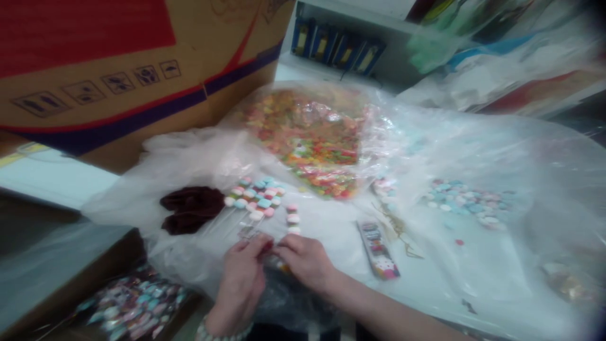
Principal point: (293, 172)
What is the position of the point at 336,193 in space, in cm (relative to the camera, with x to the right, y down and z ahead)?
(11.4, 7.3, 40.3)

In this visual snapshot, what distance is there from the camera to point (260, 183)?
386 mm

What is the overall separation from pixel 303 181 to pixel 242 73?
0.433 meters

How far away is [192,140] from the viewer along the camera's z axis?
0.343 meters

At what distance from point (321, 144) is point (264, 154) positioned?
201 mm

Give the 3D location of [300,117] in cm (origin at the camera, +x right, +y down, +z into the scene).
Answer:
(2.2, -25.0, 51.4)

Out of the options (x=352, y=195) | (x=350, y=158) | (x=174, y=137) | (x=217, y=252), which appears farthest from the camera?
(x=350, y=158)

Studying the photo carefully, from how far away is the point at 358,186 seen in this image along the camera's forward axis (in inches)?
16.09

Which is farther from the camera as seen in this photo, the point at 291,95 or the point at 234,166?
the point at 291,95

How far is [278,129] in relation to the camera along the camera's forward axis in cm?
50.3

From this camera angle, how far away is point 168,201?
11.74 inches

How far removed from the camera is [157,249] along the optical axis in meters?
0.281

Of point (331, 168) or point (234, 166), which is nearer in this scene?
point (234, 166)

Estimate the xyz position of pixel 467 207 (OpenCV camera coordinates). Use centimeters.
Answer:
(56.1, 14.9, 48.7)

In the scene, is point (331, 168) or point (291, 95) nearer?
point (331, 168)

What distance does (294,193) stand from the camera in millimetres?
412

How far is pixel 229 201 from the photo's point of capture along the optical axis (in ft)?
1.111

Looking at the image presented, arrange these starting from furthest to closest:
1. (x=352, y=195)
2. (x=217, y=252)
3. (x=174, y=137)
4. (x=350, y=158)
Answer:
(x=350, y=158)
(x=352, y=195)
(x=174, y=137)
(x=217, y=252)

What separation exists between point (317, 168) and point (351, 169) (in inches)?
3.73

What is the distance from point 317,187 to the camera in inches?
15.83

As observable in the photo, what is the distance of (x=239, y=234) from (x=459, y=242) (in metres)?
0.582

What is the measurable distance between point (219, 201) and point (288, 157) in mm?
237

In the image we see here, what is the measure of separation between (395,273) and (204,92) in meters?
0.675
